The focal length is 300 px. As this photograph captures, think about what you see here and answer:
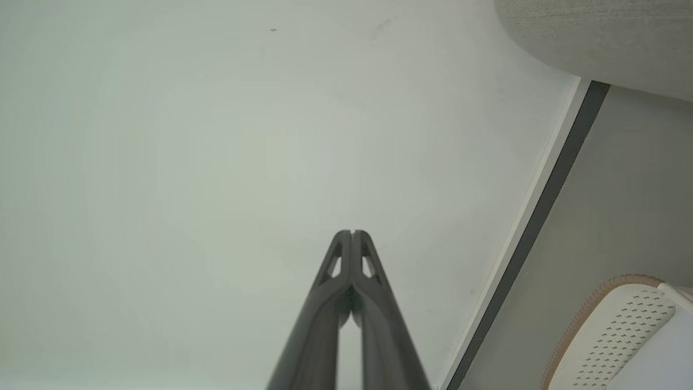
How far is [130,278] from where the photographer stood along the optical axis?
0.676 metres

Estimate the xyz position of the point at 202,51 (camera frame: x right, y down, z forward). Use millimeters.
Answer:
(-226, -224, 481)

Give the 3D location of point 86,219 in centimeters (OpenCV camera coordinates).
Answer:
(-53.2, 4.9, 59.8)

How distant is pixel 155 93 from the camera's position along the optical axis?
50.5 centimetres

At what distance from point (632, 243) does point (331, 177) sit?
0.532 m

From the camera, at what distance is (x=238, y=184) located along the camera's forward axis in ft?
1.920

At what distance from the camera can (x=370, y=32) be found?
477mm

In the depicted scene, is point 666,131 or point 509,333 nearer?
point 666,131

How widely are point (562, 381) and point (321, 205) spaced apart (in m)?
0.512

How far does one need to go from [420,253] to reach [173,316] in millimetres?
651

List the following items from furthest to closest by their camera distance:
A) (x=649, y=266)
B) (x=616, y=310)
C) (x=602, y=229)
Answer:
(x=602, y=229), (x=649, y=266), (x=616, y=310)

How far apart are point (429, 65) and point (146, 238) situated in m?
0.658

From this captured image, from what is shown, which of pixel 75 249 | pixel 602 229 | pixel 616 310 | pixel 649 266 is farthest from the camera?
pixel 75 249

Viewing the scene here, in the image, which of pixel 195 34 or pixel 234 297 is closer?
pixel 195 34

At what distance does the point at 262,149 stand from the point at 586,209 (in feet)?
2.066

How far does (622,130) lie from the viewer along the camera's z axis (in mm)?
489

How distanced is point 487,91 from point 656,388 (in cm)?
50.2

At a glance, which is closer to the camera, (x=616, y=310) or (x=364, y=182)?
(x=616, y=310)

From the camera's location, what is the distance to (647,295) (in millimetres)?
334

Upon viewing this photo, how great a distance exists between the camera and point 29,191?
56.0 centimetres

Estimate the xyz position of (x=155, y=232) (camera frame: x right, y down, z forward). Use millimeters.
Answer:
(-407, 79, 623)

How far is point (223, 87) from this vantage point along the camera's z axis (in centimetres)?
50.6

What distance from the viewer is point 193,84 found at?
502mm
